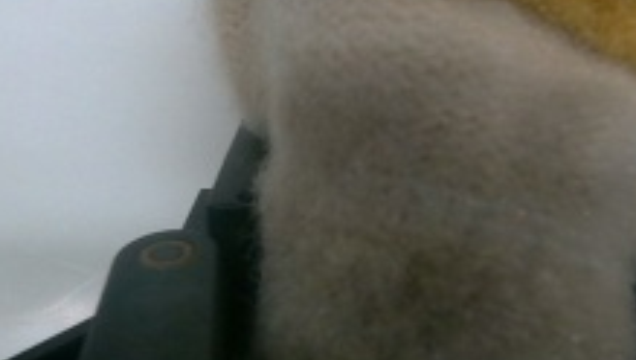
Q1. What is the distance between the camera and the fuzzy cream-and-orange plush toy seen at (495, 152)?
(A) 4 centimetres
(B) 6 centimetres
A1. (B)

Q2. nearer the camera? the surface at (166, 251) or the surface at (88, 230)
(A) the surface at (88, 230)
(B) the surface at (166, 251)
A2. (B)

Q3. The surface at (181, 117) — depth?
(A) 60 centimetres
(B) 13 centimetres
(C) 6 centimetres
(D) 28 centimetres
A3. (B)

